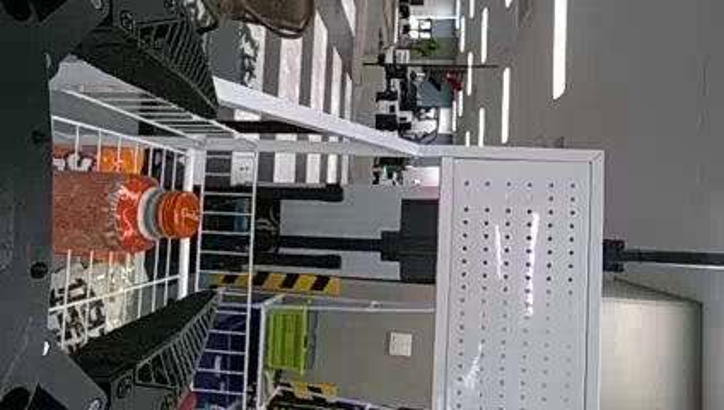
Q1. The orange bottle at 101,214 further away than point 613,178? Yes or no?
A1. No.

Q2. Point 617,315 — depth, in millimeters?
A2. The depth is 1904 millimeters.

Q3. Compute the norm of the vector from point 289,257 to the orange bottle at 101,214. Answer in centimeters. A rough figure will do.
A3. approx 148 centimeters

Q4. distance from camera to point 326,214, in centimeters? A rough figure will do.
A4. Its depth is about 218 centimeters.

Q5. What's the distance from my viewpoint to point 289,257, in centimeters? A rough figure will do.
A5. I'd say 171 centimeters.

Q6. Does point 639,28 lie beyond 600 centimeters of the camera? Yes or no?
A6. No.

